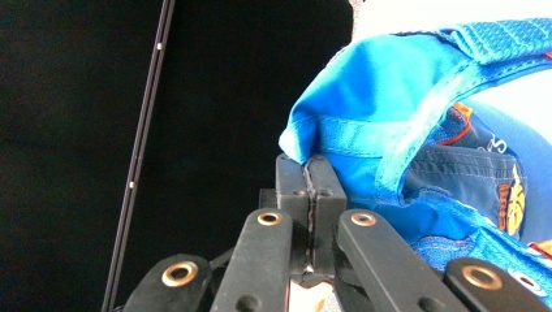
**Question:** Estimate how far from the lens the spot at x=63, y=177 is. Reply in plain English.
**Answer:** Close to 1030 mm.

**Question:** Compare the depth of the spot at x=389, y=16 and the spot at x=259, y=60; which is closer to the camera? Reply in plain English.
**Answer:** The nearer one is the spot at x=389, y=16.

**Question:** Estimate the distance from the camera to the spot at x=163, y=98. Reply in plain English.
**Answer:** Close to 1123 mm.

